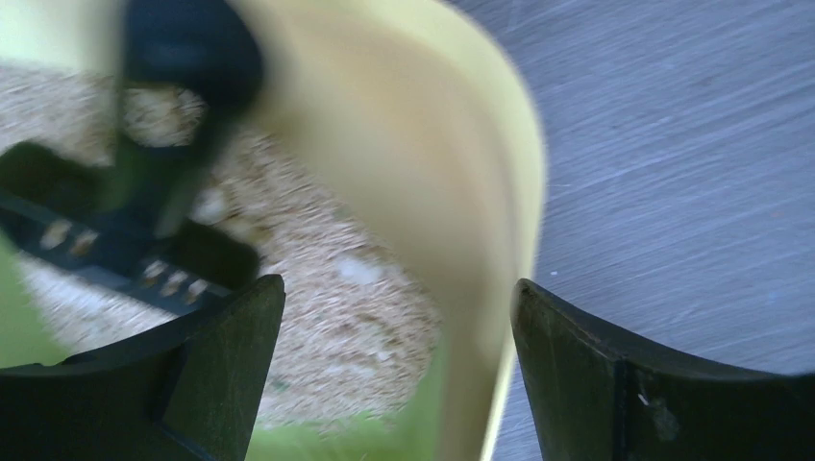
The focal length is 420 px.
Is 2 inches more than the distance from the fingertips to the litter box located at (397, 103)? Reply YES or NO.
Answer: NO.
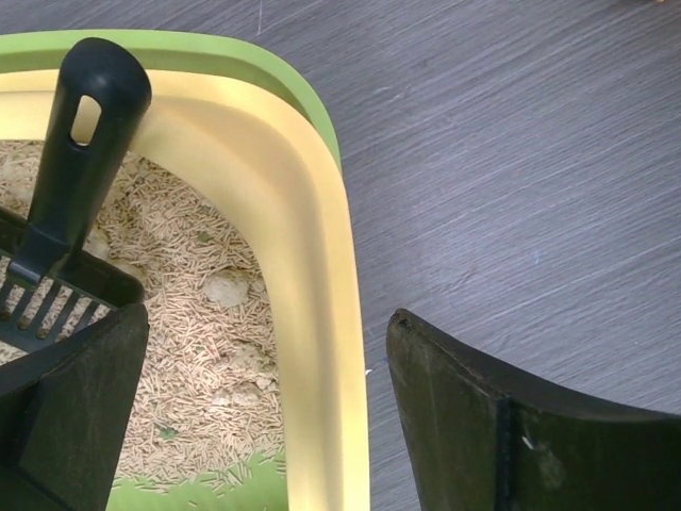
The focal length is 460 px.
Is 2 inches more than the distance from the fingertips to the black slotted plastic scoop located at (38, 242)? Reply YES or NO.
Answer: NO.
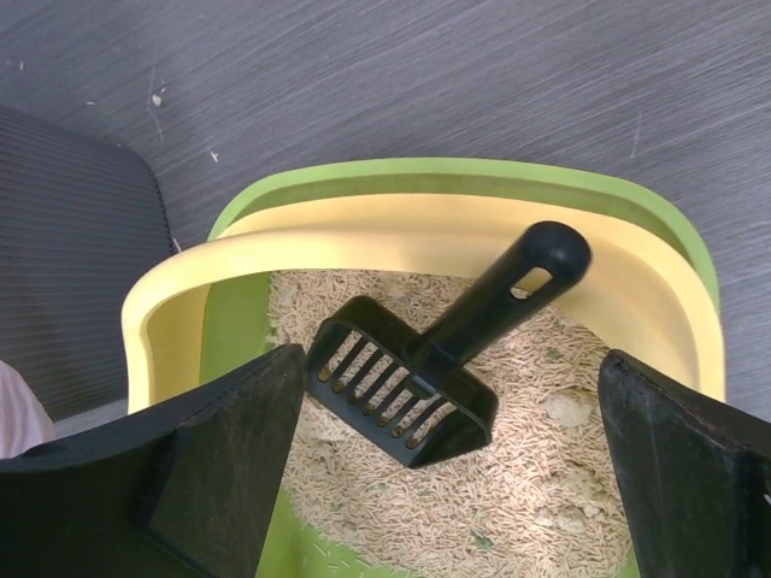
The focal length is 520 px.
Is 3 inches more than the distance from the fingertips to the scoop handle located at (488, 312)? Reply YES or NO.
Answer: YES.
